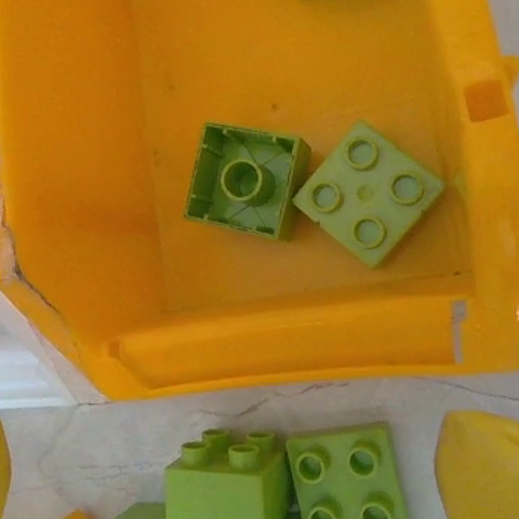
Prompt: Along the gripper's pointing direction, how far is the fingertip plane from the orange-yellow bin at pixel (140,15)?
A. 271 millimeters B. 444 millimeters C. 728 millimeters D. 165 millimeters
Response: D

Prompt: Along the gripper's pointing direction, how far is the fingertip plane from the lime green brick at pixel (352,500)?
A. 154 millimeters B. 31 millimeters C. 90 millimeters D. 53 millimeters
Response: D

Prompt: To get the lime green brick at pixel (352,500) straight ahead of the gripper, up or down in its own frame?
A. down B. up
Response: A

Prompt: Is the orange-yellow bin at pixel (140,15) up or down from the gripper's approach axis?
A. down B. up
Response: B

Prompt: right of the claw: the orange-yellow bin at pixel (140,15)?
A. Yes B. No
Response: B

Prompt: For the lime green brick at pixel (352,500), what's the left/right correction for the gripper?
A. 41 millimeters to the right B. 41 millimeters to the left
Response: A

